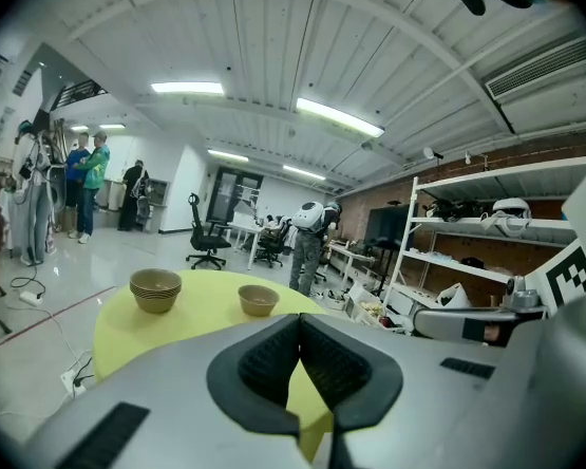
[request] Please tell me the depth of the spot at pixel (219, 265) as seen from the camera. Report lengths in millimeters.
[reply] Maybe 2444 mm.
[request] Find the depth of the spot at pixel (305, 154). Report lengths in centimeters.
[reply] 421.6 cm, roughly.
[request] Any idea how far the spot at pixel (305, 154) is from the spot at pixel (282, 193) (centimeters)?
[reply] Roughly 178.6 cm in a straight line.
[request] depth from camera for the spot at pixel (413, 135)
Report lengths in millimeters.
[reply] Maybe 2103 mm.
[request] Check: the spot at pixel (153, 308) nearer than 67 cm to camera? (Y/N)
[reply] Y
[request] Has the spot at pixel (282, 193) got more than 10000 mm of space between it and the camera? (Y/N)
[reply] N
